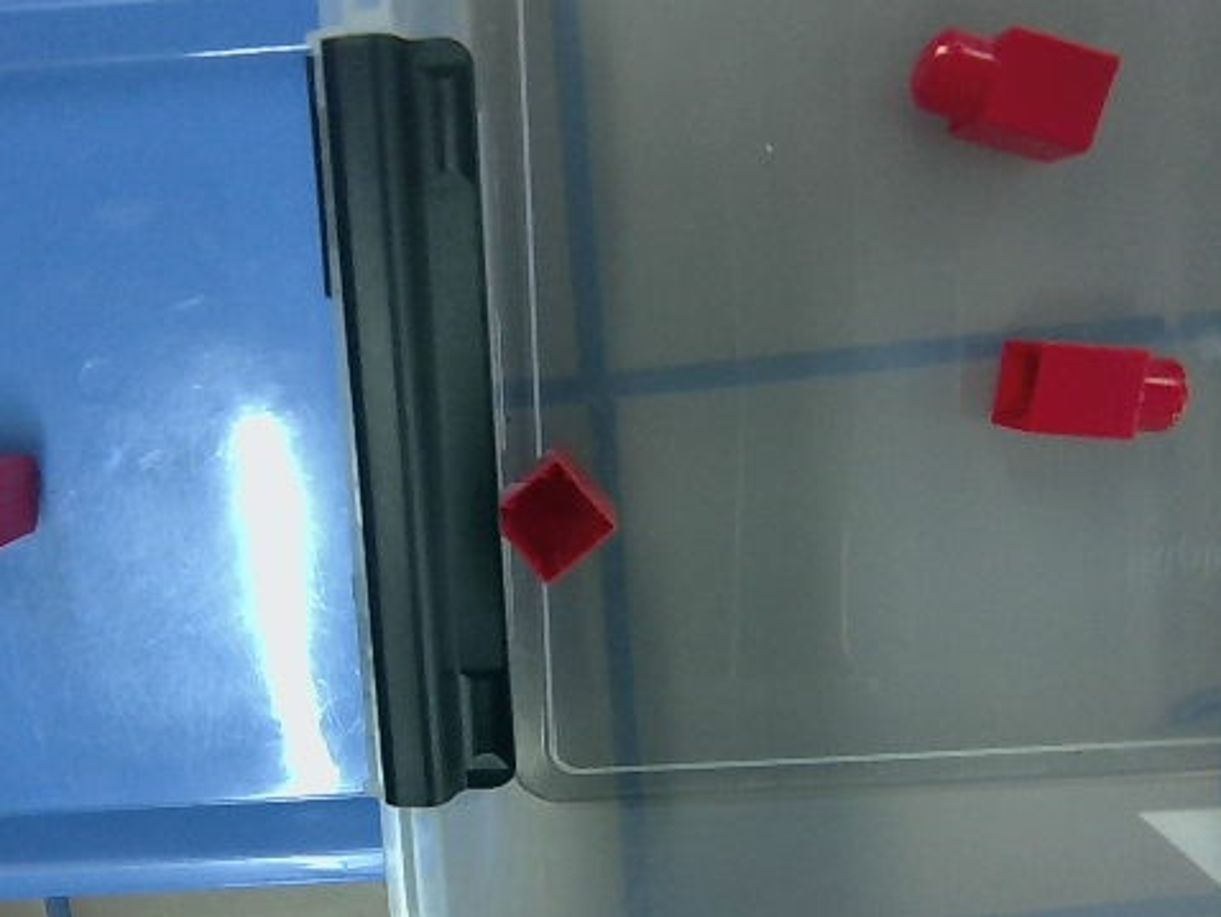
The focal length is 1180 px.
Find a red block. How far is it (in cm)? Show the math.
Pixel: (1023, 93)
Opposite edges: (917, 61), (1101, 114)
Apparent size = sqrt((1101 - 917)^2 + (114 - 61)^2) = 191 px
True size: about 6.1 cm
Distance from the camera = focal length * true size / apparent size = 1180 * 6.1 / 191 = 37.7 cm
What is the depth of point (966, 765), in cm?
46.2
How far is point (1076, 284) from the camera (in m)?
0.423
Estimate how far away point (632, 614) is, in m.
0.452
